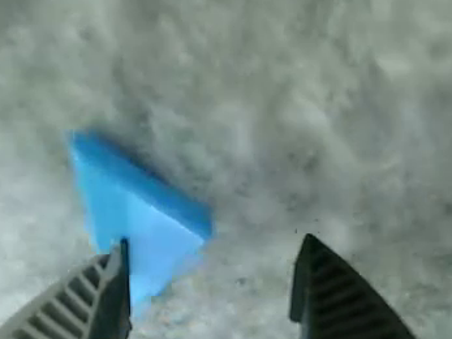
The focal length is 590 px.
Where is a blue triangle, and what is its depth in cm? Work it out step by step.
Pixel: (140, 222)
Edge pixels: (98, 132), (178, 274)
Size in pixels = sqrt((178 - 98)^2 + (274 - 132)^2) = 163 px
Real size ≈ 3.3 cm
Distance = focal length * real size / size in pixels = 590 * 3.3 / 163 = 11.9 cm
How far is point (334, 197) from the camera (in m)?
0.121
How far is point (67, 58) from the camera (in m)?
0.105
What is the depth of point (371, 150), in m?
0.117
